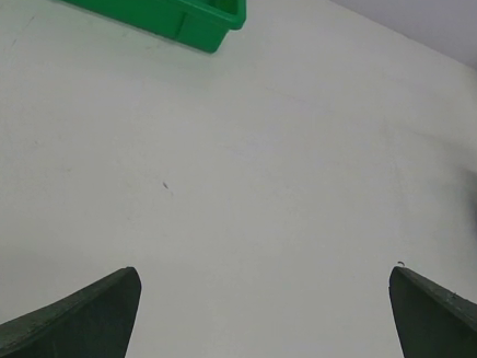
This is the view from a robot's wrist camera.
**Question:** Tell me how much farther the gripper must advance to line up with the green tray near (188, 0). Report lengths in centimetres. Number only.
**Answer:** 39.1

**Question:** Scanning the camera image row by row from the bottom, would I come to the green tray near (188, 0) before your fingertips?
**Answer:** no

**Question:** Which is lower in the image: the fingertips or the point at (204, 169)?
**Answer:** the fingertips

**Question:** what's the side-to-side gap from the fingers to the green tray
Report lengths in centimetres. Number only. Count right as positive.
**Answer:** -6.8

